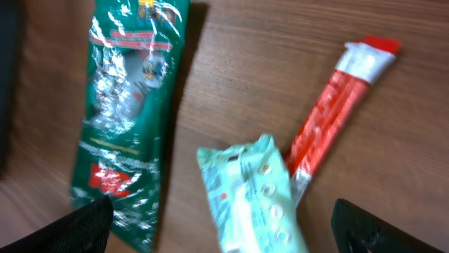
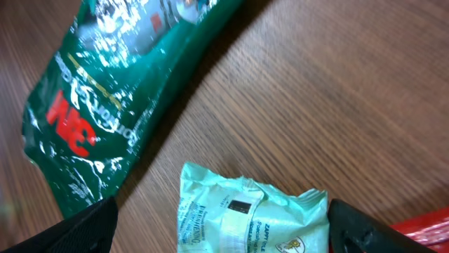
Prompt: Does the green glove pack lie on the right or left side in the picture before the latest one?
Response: left

